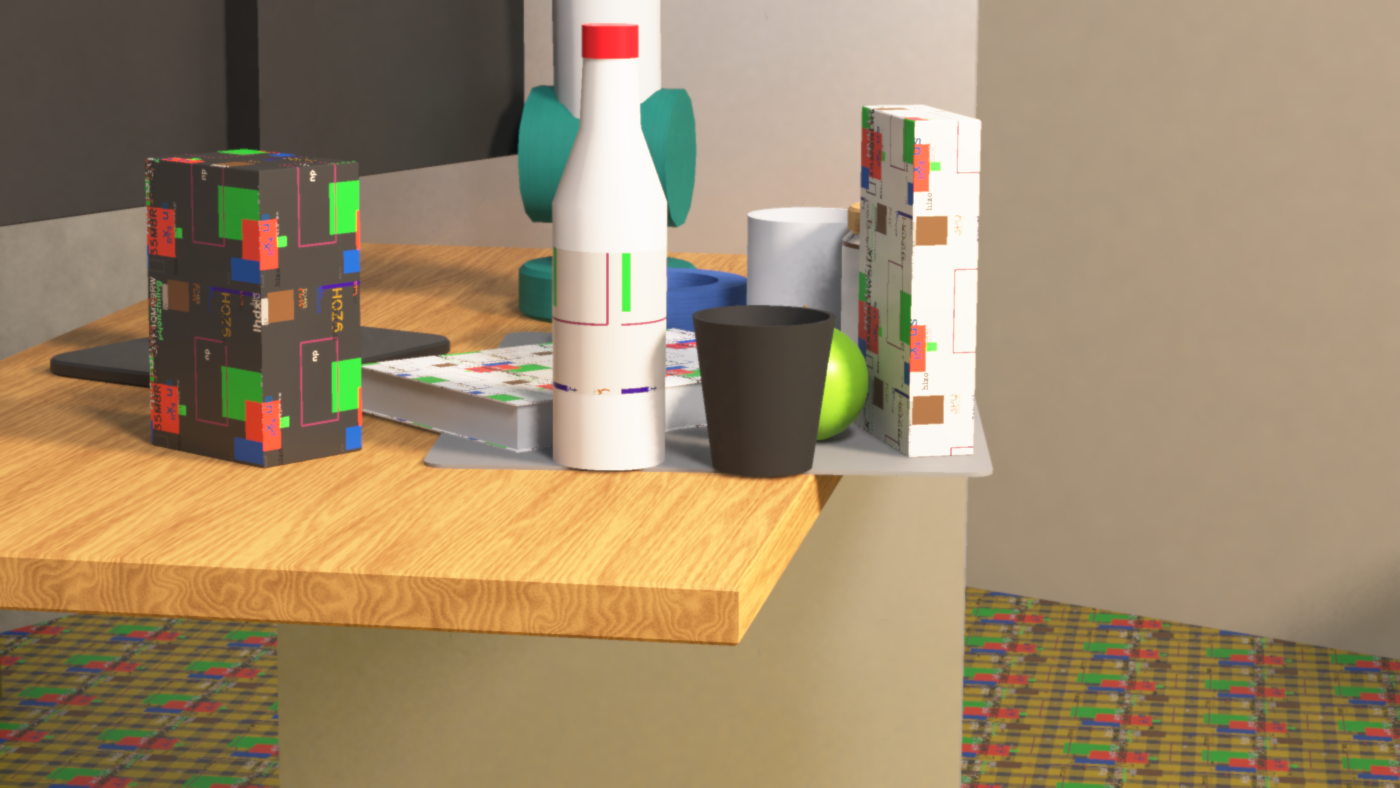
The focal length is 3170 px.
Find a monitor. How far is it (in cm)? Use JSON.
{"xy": [248, 94], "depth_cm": 193.8}
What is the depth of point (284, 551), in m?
1.479
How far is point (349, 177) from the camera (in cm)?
168.9
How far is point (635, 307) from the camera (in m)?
1.651
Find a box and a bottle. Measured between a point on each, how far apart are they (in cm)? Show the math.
Box: at (919, 277), depth ≈ 168.5 cm
Bottle: at (609, 272), depth ≈ 164.4 cm
Difference in the image plane ≈ 16.4 cm
Depth difference = 168.5 - 164.4 = 4.1 cm
Distance = √(difference in the image plane² + depth difference²) = √(16.4² + 4.1²) = 16.9 cm
